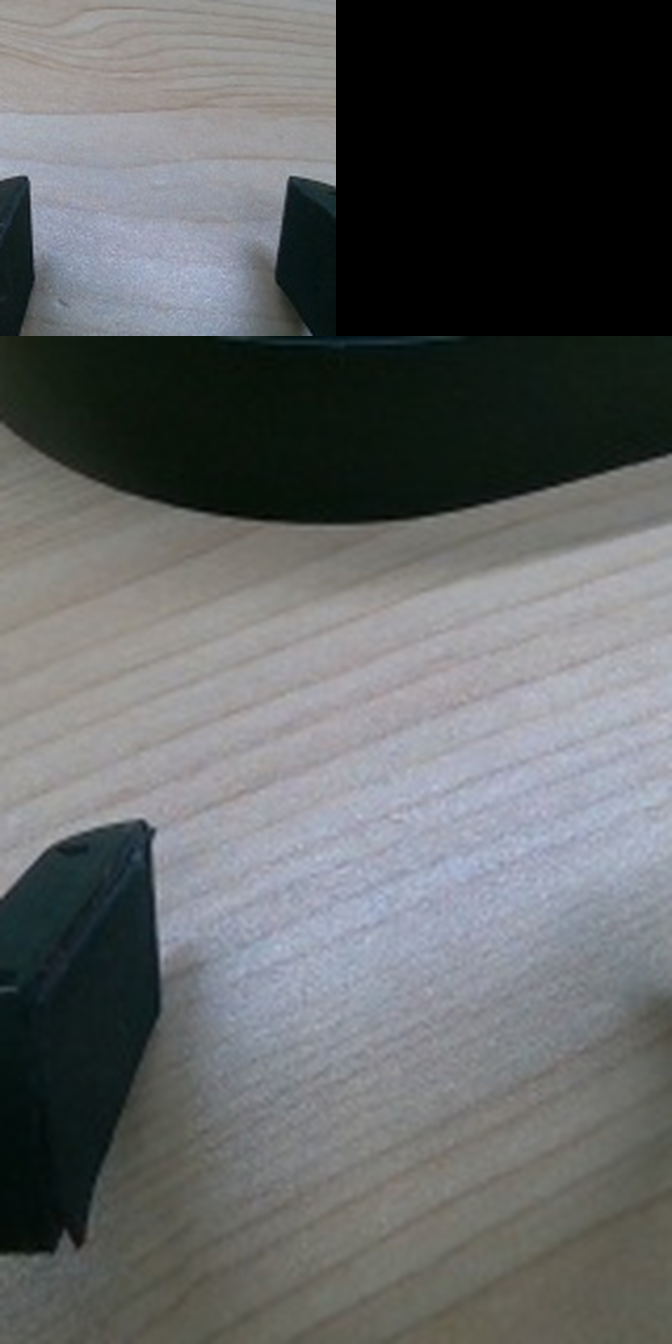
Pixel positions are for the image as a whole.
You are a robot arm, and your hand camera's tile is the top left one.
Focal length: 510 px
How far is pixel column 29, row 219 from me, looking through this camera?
9.0 cm.
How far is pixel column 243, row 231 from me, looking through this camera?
11.5 cm.
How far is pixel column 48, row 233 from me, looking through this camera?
11.0 cm.
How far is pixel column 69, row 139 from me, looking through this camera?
12.4 cm.
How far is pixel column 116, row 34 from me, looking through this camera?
14.5 cm.
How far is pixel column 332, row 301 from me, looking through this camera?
8.0 cm.
